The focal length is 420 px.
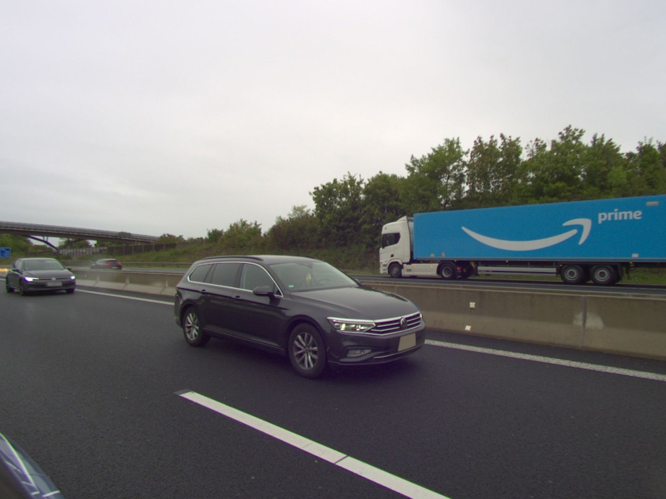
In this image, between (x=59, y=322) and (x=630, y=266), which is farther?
(x=630, y=266)

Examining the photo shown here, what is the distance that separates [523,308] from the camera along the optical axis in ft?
22.7

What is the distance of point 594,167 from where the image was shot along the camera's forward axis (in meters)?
29.2

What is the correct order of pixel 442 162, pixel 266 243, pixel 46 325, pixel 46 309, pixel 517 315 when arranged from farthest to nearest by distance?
pixel 266 243, pixel 442 162, pixel 46 309, pixel 46 325, pixel 517 315

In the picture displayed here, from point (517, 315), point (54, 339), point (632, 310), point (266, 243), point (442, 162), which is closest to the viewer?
point (632, 310)

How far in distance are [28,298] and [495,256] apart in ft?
70.7

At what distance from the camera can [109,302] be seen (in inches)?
567

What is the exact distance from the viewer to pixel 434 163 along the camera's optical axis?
3525 centimetres

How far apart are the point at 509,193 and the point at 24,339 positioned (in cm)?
3163

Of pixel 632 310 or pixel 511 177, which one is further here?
pixel 511 177

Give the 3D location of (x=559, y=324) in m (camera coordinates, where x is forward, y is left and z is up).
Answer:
(6.47, -3.56, -1.15)

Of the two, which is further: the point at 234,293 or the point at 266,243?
the point at 266,243

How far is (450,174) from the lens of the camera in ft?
115

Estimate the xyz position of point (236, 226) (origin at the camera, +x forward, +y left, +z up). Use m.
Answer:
(62.88, 14.27, 3.37)

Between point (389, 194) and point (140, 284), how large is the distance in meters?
28.4

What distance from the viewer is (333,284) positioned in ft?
22.7

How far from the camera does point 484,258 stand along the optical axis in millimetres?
23109

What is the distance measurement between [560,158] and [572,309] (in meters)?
28.1

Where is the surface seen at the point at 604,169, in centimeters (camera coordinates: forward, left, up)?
(2767, -1836, 528)

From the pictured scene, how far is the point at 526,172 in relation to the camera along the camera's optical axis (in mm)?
31031

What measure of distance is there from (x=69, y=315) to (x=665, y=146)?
4076 centimetres

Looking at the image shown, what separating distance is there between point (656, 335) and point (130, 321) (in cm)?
1000

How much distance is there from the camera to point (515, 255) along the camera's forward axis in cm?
2190
